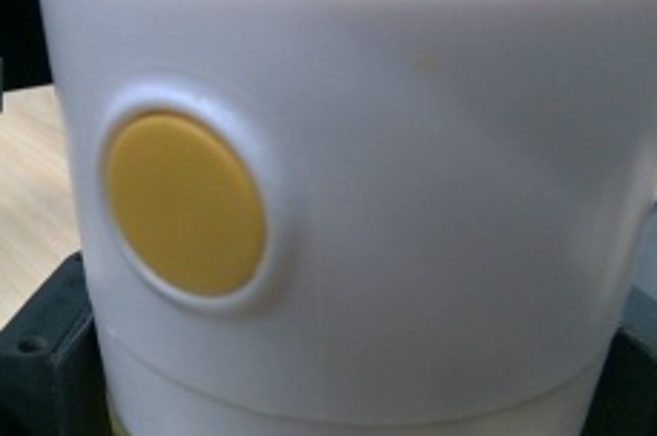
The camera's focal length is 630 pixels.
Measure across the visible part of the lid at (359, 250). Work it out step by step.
Actual span ≈ 5.6 cm
Edges: (84, 250), (635, 250)
Apparent span = 635 - 84 = 551 px
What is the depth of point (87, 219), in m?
0.064
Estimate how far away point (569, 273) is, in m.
0.057
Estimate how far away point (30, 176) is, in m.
0.412
